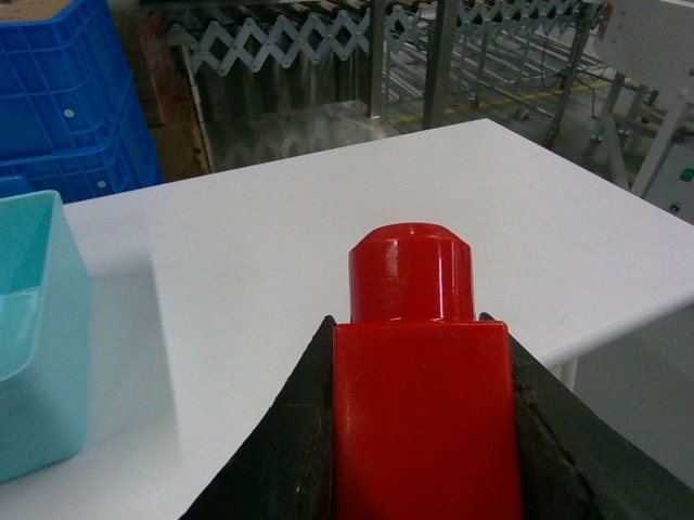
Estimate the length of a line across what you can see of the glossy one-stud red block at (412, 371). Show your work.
Actual span ≈ 3.1 cm
Endpoints: (334, 372), (510, 371)
Span in the image = √((510 - 334)² + (372 - 371)²) = 176 px
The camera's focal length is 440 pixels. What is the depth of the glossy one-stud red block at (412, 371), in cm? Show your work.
Depth = focal length × actual span / span in the image = 440 × 3.1 / 176 = 7.8 cm
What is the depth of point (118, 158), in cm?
67.7
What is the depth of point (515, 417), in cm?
7.6
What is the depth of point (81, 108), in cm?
58.3
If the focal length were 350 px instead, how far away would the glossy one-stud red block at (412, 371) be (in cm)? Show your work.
Depth = focal length × actual span / span in the image = 350 × 3.1 / 176 = 6.2 cm
